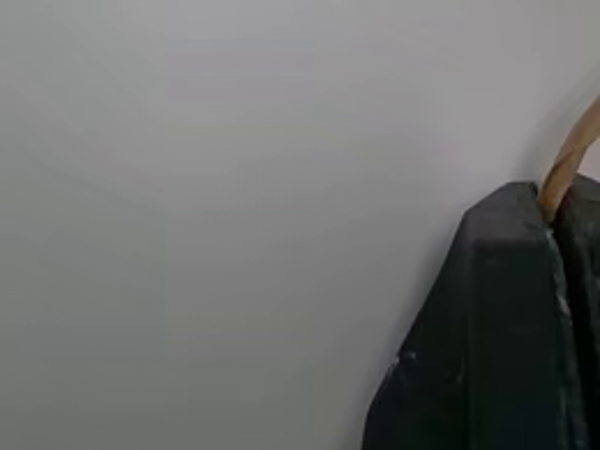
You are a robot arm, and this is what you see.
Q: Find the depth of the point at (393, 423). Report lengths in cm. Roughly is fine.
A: 7 centimeters
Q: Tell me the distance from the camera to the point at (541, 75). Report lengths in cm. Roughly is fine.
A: 10 centimeters
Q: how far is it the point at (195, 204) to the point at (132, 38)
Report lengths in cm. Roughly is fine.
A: 2 centimeters
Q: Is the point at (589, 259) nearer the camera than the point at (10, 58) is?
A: yes
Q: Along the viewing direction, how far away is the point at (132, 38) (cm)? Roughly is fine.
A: 10 centimeters
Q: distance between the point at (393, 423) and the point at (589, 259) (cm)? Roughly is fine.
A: 2 centimeters
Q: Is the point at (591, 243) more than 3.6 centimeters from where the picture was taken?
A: yes
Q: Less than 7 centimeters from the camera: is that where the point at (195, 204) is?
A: no
